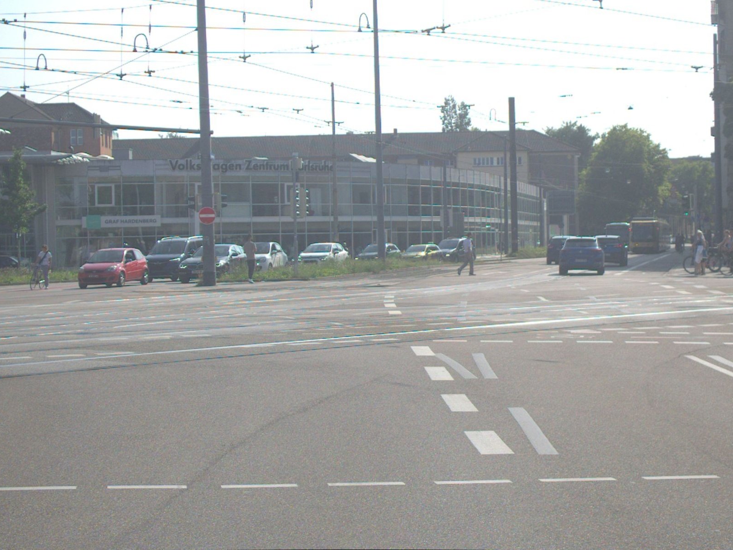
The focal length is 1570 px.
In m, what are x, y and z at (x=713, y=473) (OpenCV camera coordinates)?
(2.35, 1.34, 10.66)

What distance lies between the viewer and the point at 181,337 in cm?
2450

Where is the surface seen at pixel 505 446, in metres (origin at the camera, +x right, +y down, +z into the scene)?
(1.08, 1.32, 12.17)

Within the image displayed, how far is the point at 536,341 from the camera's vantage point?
2245 cm

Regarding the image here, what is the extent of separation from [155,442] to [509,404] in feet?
13.7

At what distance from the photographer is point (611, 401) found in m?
15.3

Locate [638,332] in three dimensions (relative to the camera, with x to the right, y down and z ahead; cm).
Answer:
(417, 88, 2414)

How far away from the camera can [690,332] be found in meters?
24.1

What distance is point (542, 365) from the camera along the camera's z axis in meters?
19.0

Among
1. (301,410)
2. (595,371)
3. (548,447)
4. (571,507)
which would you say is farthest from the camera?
(595,371)

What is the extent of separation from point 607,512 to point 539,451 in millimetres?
2691

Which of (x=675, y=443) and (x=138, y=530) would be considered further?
(x=675, y=443)

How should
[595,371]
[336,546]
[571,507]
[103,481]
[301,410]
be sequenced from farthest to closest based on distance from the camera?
1. [595,371]
2. [301,410]
3. [103,481]
4. [571,507]
5. [336,546]

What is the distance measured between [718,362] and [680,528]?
10969 mm

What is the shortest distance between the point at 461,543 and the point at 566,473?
265 cm

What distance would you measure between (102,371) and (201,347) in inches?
154

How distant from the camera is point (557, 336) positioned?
23345 mm

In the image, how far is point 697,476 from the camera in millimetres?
10592

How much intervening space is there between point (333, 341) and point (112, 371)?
17.0 ft

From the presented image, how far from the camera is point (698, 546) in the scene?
8.03m

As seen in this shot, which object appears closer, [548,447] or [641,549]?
[641,549]

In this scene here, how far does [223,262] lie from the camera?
54.3m

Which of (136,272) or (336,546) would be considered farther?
(136,272)
